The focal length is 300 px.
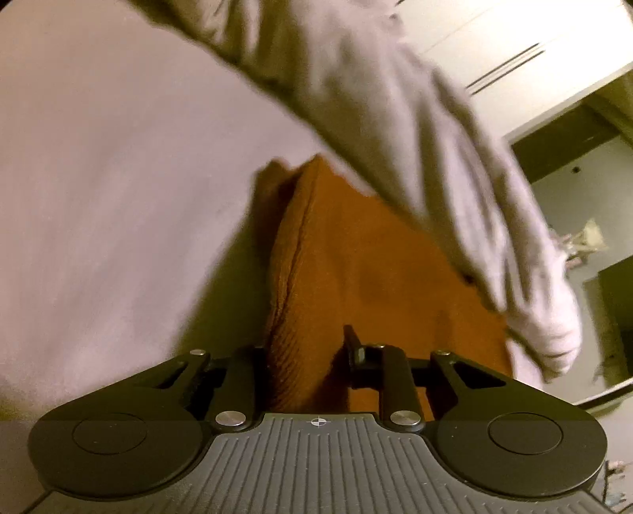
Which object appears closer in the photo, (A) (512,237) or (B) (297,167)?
(B) (297,167)

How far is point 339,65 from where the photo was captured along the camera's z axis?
260 mm

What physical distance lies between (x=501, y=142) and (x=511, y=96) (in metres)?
1.828

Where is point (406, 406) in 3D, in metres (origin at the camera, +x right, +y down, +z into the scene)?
(0.023, 0.037, 0.066)

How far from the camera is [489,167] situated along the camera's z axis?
1.196ft

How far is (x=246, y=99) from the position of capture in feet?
0.825

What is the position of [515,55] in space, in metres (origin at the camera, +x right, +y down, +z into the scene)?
(1.321, -1.371, 1.264)

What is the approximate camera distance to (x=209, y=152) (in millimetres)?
199

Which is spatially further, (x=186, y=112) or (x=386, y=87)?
(x=386, y=87)

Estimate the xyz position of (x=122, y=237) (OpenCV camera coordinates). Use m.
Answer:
(-0.105, -0.013, 0.135)

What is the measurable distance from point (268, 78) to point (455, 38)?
1.887 m

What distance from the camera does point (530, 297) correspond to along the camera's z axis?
16.55 inches

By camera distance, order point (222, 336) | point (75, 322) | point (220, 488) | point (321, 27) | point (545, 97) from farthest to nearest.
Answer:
point (545, 97) > point (321, 27) > point (222, 336) > point (75, 322) > point (220, 488)

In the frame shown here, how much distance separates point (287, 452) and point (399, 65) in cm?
36.9

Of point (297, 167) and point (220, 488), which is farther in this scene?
point (297, 167)

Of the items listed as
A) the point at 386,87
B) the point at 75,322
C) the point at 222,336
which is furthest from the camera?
the point at 386,87

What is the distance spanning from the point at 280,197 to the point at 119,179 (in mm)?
123

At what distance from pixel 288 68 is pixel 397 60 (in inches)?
5.12

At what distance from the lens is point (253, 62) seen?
0.262 metres

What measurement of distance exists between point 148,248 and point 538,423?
18.0 cm

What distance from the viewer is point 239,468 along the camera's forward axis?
0.149 feet

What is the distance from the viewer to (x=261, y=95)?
0.886 ft

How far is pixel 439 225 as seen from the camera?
0.355m
